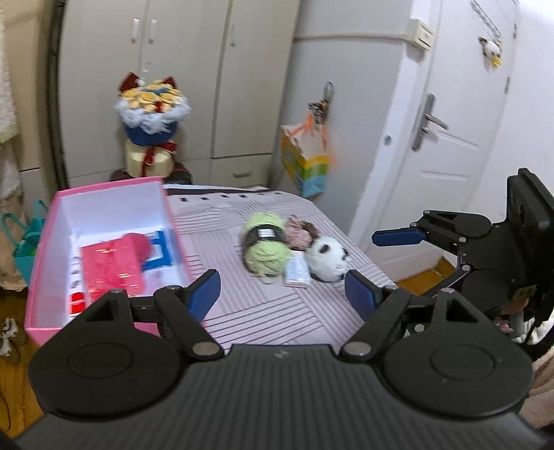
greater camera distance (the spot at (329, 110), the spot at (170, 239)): spot at (329, 110)
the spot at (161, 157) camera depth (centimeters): 87
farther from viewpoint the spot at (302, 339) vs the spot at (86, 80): spot at (86, 80)
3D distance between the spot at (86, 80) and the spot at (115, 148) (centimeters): 34
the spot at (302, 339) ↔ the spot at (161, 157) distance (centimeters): 80
